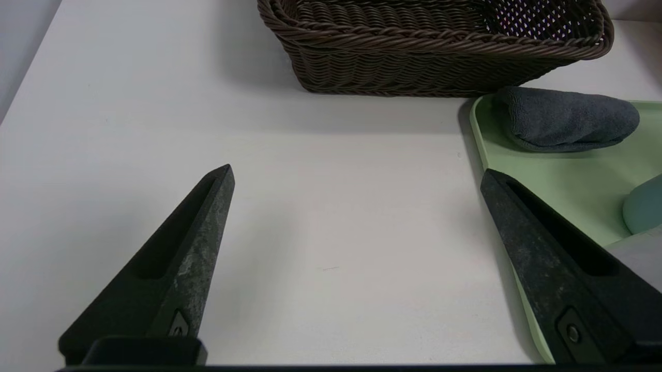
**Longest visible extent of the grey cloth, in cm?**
12.5

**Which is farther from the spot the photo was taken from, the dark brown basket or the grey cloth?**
grey cloth

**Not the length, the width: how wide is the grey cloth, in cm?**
5.6

